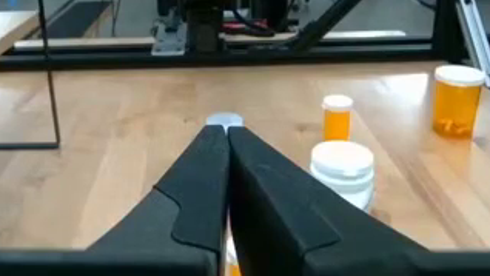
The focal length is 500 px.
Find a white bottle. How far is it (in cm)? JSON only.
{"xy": [344, 168], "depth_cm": 30.7}
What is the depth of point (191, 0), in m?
0.74
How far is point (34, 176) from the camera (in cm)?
47.0
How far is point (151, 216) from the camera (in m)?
0.07
